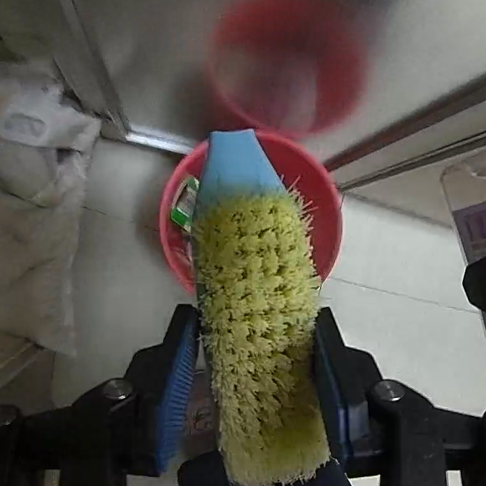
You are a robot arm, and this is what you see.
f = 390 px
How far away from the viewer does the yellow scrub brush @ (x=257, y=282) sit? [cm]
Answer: Approximately 10.9 centimetres.
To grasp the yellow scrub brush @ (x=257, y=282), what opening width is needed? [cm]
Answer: Approximately 3.3 centimetres.
